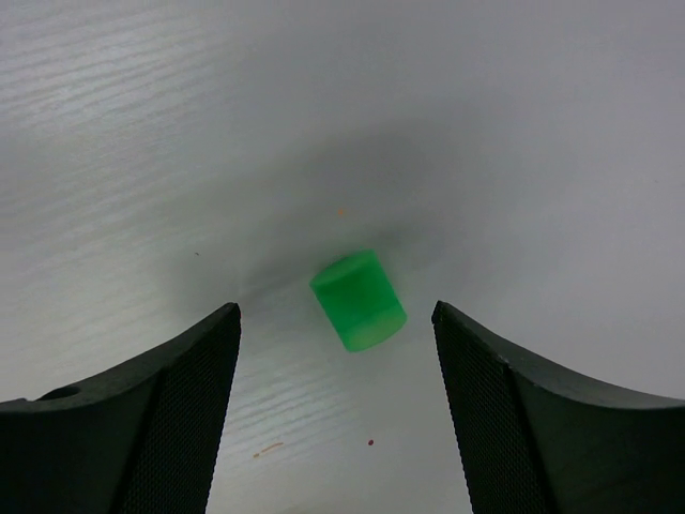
Only counting the approach direction, the green cap is forward of the fingertip plane by 0.007 meters.
